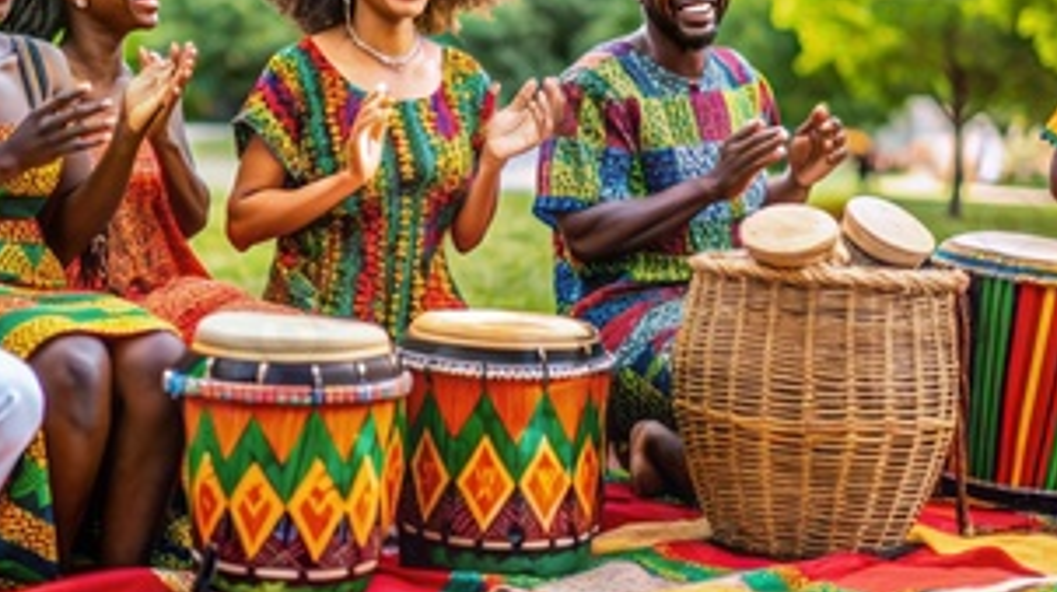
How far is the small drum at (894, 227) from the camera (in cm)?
448.4
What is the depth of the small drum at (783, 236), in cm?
428.9
